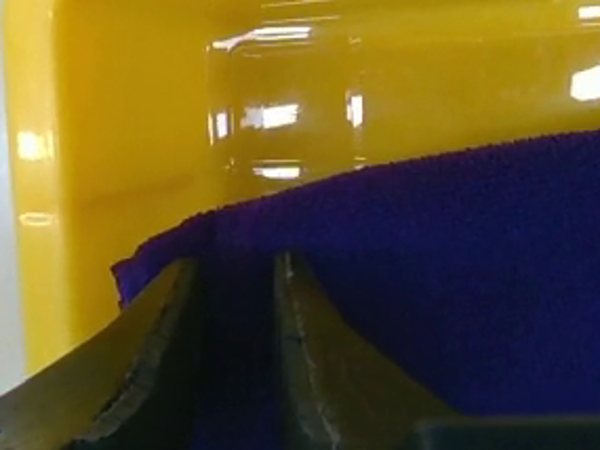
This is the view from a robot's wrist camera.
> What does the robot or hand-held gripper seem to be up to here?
Probably picking up or placing a cloth
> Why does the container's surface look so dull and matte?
It's actually glossy, with bright light reflections showing on it.
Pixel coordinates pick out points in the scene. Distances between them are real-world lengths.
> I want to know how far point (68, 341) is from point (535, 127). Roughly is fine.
It comes to 10 cm.
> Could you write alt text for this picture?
Two worn gripper fingers reach over a dark purple cloth lying in a shiny yellow container.
